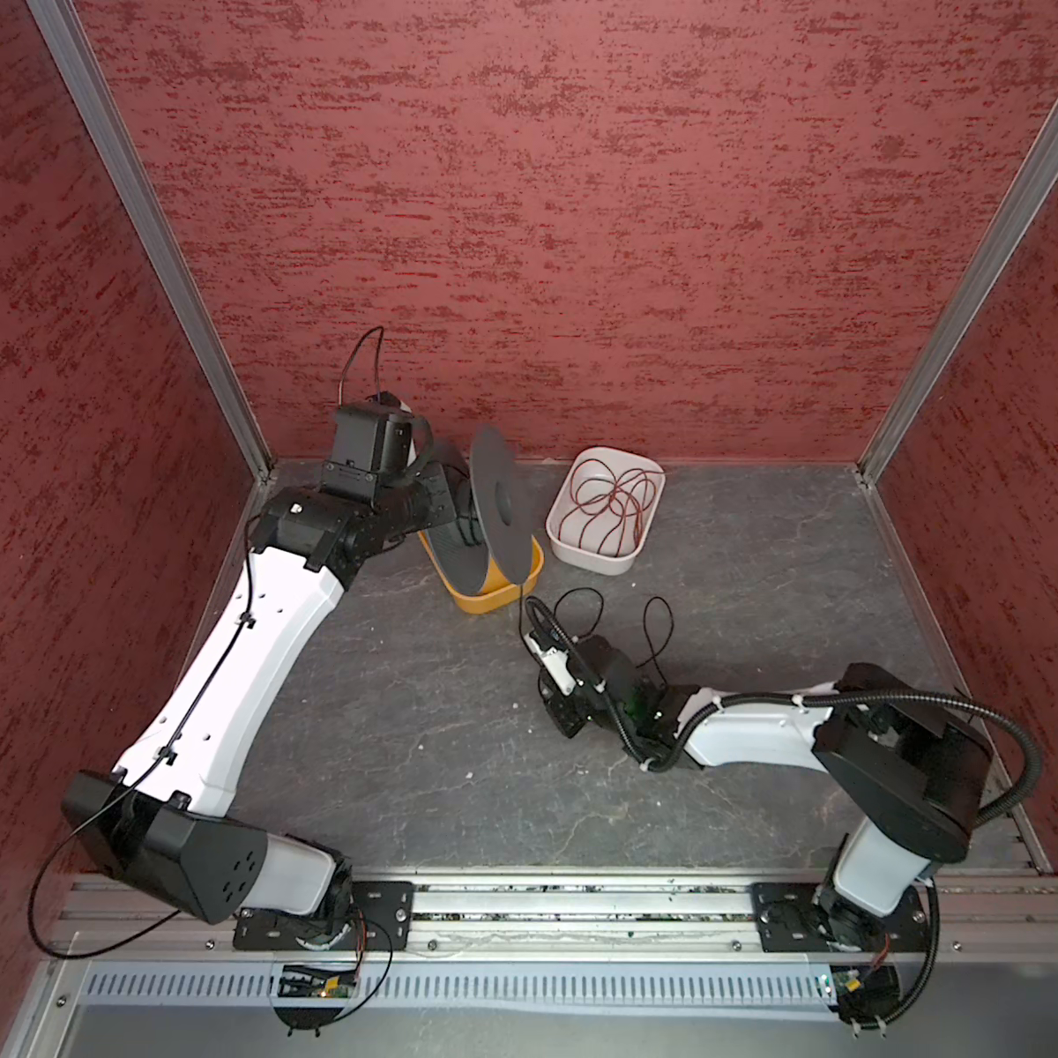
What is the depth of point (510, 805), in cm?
84.5
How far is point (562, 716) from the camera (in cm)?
80.2
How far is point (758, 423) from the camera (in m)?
1.190
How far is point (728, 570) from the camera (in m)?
1.085
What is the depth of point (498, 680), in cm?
95.9
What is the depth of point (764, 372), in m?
1.100
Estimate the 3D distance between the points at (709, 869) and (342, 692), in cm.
56.0
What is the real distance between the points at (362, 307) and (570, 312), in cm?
33.0
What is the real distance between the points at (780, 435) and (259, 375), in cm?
95.9
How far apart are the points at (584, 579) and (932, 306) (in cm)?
70.1
